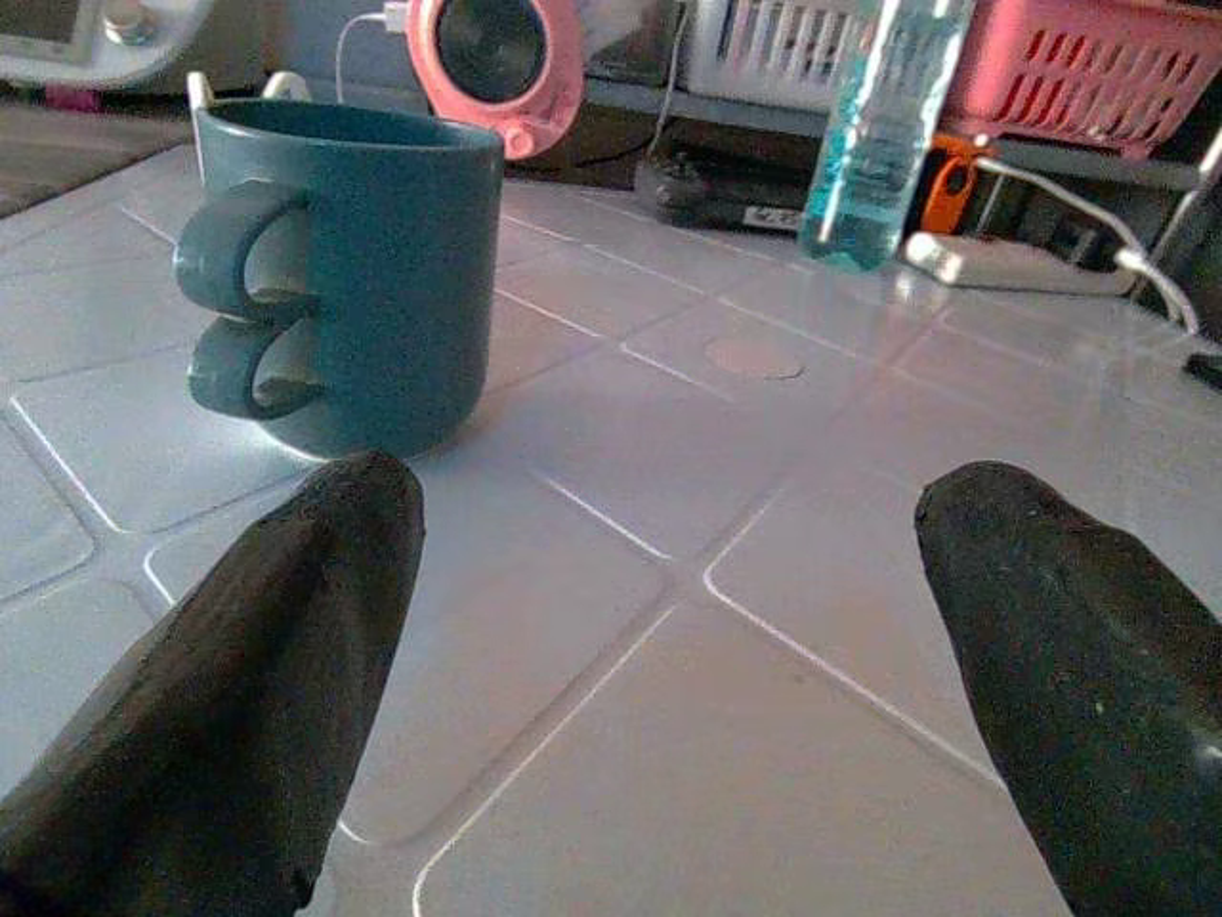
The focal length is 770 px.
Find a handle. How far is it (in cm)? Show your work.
Location: (231, 348)
Edge pixels: (250, 417), (264, 326)
Span in the image = sqrt((264 - 250)**2 + (417 - 326)**2) = 92 px
Actual span ~ 2.2 cm
Distance from the camera = focal length * actual span / span in the image = 770 * 2.2 / 92 = 18.4 cm
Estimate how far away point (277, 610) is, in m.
0.07
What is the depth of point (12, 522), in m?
0.19
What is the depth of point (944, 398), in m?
0.34
